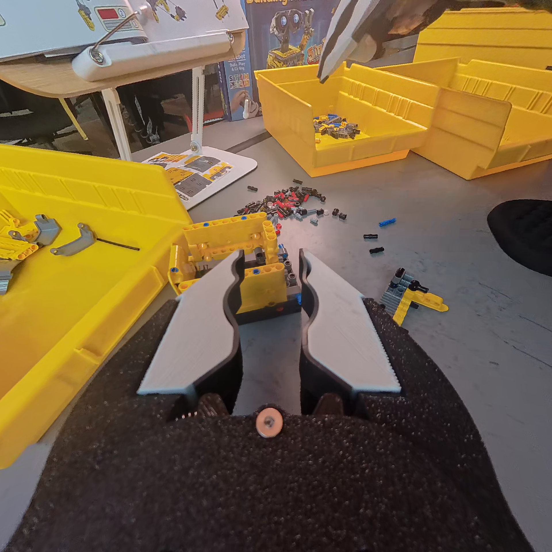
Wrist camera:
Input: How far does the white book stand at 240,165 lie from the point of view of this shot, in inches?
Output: About 16.5 inches
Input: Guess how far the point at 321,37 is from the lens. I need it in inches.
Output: About 21.3 inches
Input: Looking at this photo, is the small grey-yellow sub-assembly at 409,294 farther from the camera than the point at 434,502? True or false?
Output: True
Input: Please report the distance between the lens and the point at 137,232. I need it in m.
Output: About 0.265 meters
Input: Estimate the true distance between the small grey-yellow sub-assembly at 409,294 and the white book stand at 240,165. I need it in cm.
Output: About 35.1 centimeters
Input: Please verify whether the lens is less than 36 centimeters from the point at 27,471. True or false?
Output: True
